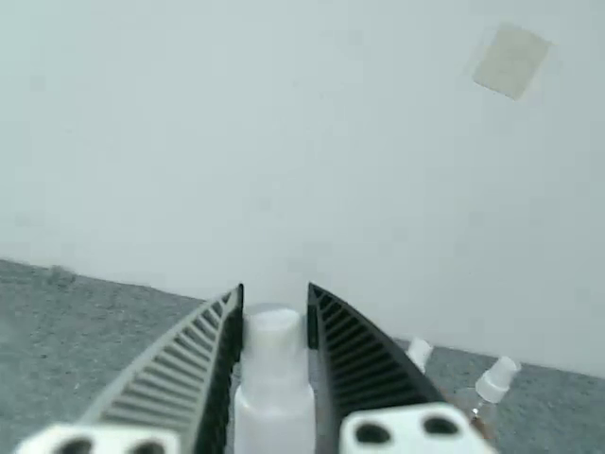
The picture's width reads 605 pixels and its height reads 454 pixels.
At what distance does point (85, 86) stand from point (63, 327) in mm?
234

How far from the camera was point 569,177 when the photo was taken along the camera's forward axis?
46.4 cm

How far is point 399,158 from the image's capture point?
45.6 cm

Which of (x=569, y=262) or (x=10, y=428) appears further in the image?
(x=569, y=262)

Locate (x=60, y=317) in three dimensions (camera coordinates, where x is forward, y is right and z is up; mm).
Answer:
(416, -235, -83)

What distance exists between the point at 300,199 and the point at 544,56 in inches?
10.91

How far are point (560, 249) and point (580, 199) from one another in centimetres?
6.4

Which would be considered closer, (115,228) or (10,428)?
(10,428)

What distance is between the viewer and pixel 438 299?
21.28 inches

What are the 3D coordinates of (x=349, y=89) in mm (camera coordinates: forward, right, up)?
(422, 47, 141)

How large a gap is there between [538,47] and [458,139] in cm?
10.7

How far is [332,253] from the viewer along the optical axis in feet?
1.675

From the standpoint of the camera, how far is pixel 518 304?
0.541 metres

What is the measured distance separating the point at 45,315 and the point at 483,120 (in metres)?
0.475

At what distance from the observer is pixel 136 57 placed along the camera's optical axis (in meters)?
0.406

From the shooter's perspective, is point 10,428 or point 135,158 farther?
point 135,158

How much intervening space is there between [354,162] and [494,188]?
15.9cm

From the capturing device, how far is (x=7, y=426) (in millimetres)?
320

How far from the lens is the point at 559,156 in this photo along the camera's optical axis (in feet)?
1.490

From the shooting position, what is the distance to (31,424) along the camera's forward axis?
12.86 inches

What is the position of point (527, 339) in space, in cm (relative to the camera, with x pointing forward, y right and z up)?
(56.8, 30.0, -14.2)
